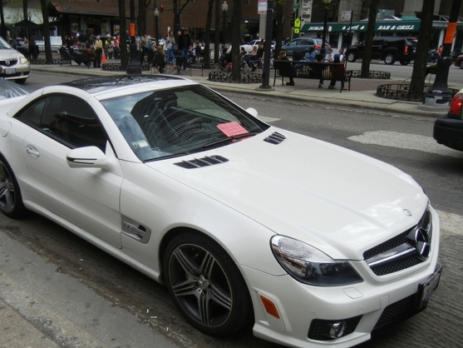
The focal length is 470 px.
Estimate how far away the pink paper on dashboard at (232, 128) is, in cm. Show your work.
Edge pixels: (216, 125), (248, 132)
Real size ≈ 28.5 cm
Size in pixels = √((248 - 216)² + (132 - 125)²) = 33 px
Depth = focal length · real size / size in pixels = 470 · 28.5 / 33 = 405.9 cm
